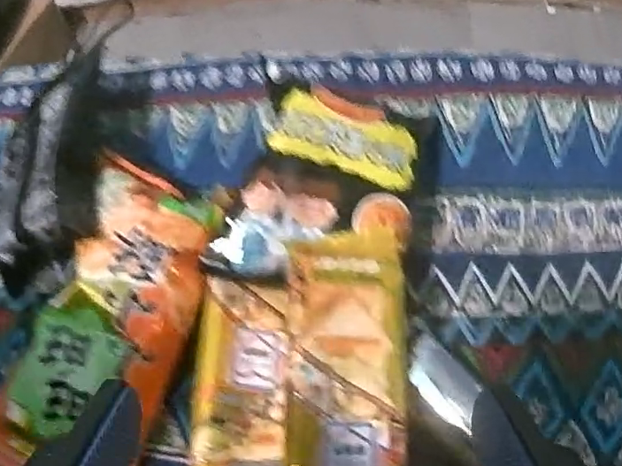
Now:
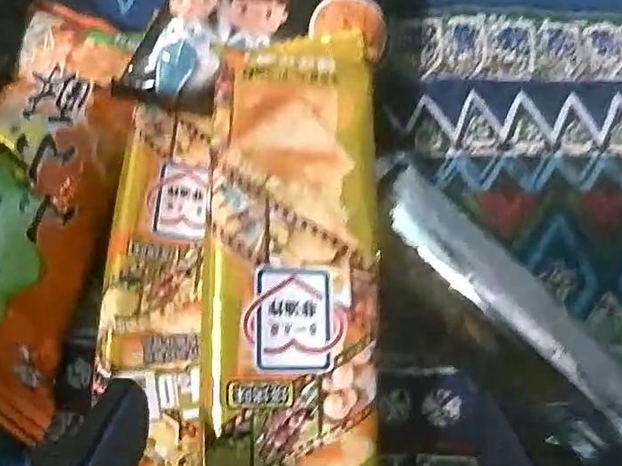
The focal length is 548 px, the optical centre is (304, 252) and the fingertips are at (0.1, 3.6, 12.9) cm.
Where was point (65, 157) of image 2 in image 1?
[148, 310]
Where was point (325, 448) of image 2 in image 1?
out of view
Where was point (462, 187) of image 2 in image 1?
[462, 342]
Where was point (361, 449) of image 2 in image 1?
out of view
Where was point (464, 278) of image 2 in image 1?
[459, 414]
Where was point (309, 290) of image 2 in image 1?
[360, 436]
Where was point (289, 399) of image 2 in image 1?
out of view
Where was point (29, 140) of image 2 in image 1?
[116, 293]
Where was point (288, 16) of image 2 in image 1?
[337, 212]
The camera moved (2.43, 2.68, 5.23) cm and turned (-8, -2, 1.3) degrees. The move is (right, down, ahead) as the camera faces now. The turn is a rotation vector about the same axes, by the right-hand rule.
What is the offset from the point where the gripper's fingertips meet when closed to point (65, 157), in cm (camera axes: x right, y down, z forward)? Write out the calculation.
Match in image 1: (148, 310)
Lens distortion: too large to triangulate
Estimated depth: about 17.3 cm
Right of the camera: about -8.2 cm
Down from the camera: about -3.3 cm
From the fingertips = (right, down, depth) - fingertips = (-8.2, -3.3, 17.3) - (0.1, 3.6, 12.9) = (-8.3, -6.9, 4.4) cm
Between the fingers? no
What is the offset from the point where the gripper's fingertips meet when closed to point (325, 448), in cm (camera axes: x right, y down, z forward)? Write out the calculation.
Match in image 1: out of view, so can't triangulate
Estimated depth: about 11.5 cm
Right of the camera: about 0.5 cm
Down from the camera: about 4.3 cm
From the fingertips = (right, down, depth) - fingertips = (0.5, 4.3, 11.5) - (0.1, 3.6, 12.9) = (0.4, 0.7, -1.4) cm
Between the fingers? yes
